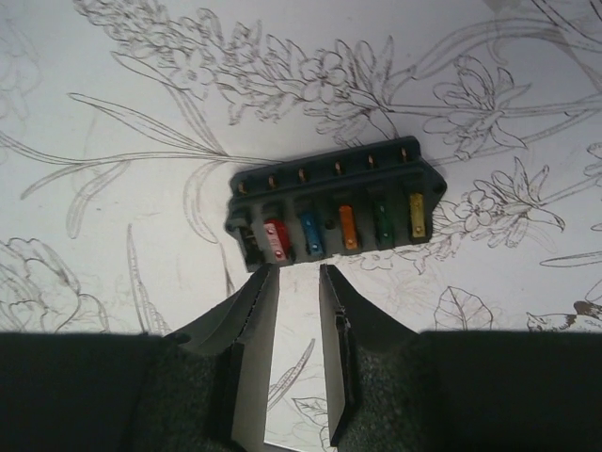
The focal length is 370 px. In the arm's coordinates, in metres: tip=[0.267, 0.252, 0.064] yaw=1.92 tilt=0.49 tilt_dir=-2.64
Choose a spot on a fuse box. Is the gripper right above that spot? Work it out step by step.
Fuse box: at (334, 212)
Spot straight below the gripper: (296, 246)
Error right in the picture ~ 0.018 m
Error up in the picture ~ 0.017 m
Picture right, in the arm's axes = (cos(yaw), sin(yaw)) = (cos(1.92), sin(1.92)) = (-0.342, 0.940)
Picture up, in the arm's axes = (-sin(yaw), cos(yaw)) = (-0.940, -0.342)
Move = error right * picture right + error up * picture up = 0.018 * (-0.342, 0.940) + 0.017 * (-0.940, -0.342) = (-0.022, 0.011) m
Goal = tip + move = (0.267, 0.252) + (-0.022, 0.011) = (0.245, 0.263) m
Distance to move = sqrt((-0.022)**2 + 0.011**2) = 0.025 m
Lined up (within 0.02 m)? 0.025 >= 0.02, so no
